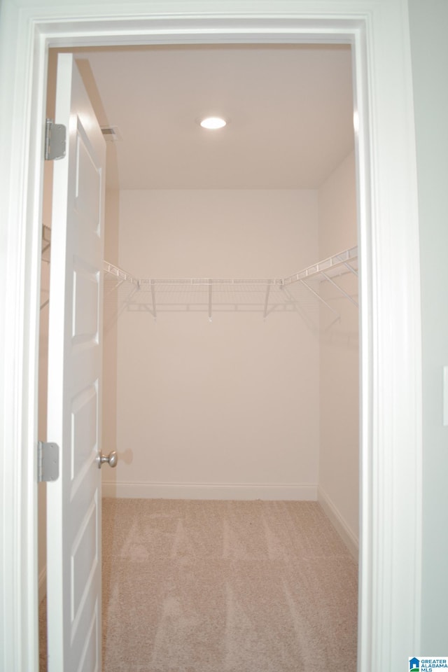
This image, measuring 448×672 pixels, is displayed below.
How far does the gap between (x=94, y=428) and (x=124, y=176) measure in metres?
2.50

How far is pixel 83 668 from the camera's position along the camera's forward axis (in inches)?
49.8

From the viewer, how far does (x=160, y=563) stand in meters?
2.70

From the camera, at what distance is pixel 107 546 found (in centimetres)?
289

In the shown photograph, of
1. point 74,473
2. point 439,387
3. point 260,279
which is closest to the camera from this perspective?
point 439,387

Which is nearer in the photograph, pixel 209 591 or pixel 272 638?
pixel 272 638

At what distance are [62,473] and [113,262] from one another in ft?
9.50

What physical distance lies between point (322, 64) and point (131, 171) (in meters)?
1.78

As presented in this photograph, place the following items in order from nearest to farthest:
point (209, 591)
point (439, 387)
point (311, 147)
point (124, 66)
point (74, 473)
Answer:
1. point (439, 387)
2. point (74, 473)
3. point (124, 66)
4. point (209, 591)
5. point (311, 147)

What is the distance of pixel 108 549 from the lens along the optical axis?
2840mm

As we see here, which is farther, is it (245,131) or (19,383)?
(245,131)

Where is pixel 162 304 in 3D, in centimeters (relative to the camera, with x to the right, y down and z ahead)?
(-52, -26, 379)

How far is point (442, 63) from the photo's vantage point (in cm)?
97

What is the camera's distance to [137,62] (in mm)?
1909

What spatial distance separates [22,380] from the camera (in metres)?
0.95

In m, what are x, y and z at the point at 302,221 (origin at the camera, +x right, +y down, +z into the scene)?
(0.65, -0.95, 3.77)

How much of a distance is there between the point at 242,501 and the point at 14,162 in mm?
3285

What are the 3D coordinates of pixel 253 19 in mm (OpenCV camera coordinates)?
(63, -688, 991)

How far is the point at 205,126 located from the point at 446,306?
2.00 metres

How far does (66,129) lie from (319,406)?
3.10 metres

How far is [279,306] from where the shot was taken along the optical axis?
12.4 feet

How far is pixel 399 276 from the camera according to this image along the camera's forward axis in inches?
36.6
